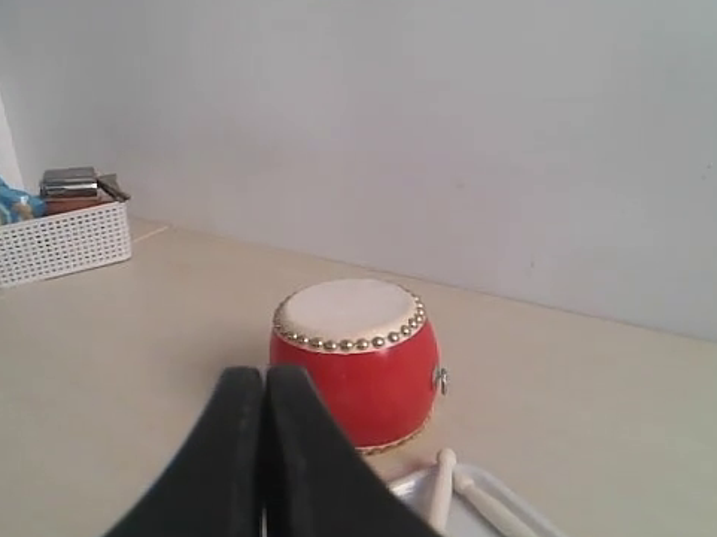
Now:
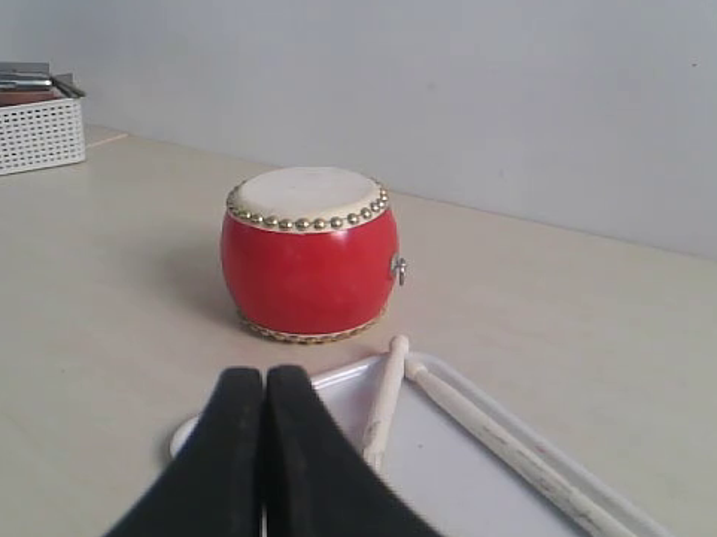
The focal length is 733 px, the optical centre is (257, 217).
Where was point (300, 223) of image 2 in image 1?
[344, 344]
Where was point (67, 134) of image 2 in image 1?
[114, 235]
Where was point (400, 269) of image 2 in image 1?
[441, 379]
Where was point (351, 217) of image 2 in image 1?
[391, 335]
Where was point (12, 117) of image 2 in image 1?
[63, 223]
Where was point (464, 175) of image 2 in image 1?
[497, 267]
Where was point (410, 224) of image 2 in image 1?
[448, 318]
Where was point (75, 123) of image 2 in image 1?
[121, 223]
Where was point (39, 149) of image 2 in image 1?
[89, 251]
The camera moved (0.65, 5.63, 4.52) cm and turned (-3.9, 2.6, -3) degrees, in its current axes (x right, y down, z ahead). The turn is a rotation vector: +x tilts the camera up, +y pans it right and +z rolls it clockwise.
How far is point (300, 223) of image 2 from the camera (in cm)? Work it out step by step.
Same point in image 1: (344, 344)
Lens distortion: small
With the camera's turn undone = (344, 344) rotated by (3.9, -2.6, 3) degrees = (304, 296)
Disparity in y = 296 - 223 = 73 px
Pixels from centre = 296 - 217 = 79 px
Depth = (focal length * move down - pixels from centre * move ahead) / disparity = (733 * 5.63 - 79 * 4.52) / 73 = (4126.79 - 357.08) / 73 = 3769.71 / 73 = 51.6 cm
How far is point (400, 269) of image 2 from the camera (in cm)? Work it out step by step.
Same point in image 1: (441, 379)
Lens distortion: small
With the camera's turn undone = (441, 379) rotated by (3.9, -2.6, 3) degrees = (397, 334)
Disparity in y = 334 - 269 = 65 px
Pixels from centre = 334 - 217 = 117 px
Depth = (focal length * move down - pixels from centre * move ahead) / disparity = (733 * 5.63 - 117 * 4.52) / 65 = (4126.79 - 528.84) / 65 = 3597.95 / 65 = 55.4 cm
